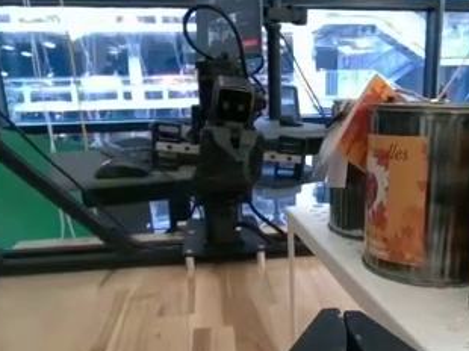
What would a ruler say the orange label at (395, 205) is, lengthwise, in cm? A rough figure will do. Approximately 7 centimeters
